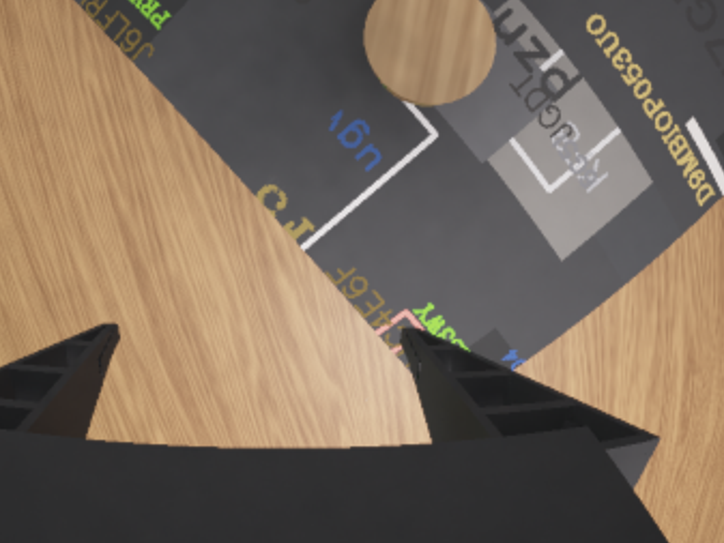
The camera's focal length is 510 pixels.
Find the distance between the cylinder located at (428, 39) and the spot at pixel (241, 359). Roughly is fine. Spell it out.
Sixteen centimetres.
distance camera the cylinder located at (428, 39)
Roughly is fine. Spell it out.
Fifteen centimetres.
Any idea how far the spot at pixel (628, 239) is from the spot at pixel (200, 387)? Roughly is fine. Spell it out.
Twenty-one centimetres.
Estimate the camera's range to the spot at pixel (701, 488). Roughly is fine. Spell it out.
Twenty-four centimetres.
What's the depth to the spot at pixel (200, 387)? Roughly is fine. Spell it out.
Twenty-four centimetres.
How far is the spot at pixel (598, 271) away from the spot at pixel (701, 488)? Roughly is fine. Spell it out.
Seventeen centimetres.
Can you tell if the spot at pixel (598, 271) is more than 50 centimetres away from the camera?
No.
